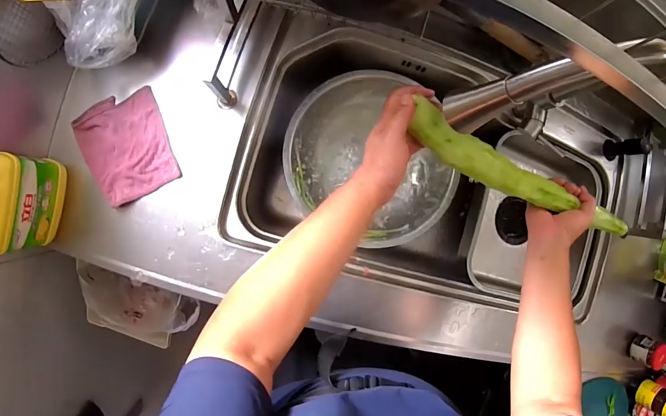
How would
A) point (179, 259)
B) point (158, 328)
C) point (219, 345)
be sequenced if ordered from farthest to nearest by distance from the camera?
point (158, 328) → point (179, 259) → point (219, 345)

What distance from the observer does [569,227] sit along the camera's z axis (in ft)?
1.478

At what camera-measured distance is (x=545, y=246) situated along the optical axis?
1.487 feet

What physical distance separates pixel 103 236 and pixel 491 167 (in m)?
0.610

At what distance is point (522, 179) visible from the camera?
1.540 ft

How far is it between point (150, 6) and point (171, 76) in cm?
13.4

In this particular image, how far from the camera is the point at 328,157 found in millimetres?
701

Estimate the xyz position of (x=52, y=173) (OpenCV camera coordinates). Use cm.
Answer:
(-46.1, -6.7, 48.2)

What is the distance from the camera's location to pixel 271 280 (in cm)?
36.6

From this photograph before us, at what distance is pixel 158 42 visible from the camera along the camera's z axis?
57.0 centimetres

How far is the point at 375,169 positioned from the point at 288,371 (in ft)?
1.489

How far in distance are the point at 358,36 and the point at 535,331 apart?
1.803 ft

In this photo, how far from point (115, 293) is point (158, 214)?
0.984 feet

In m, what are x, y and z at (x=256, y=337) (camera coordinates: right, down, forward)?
(-0.076, 0.126, 0.346)

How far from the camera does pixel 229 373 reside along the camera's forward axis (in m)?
0.282

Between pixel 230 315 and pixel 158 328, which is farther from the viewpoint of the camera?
pixel 158 328

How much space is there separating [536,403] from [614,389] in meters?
0.542

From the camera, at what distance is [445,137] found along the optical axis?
0.427 m

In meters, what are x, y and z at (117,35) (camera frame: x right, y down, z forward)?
(-0.318, -0.258, 0.440)

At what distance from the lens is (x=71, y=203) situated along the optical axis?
21.38 inches

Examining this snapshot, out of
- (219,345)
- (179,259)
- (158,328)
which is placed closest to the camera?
(219,345)

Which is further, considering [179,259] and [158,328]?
[158,328]
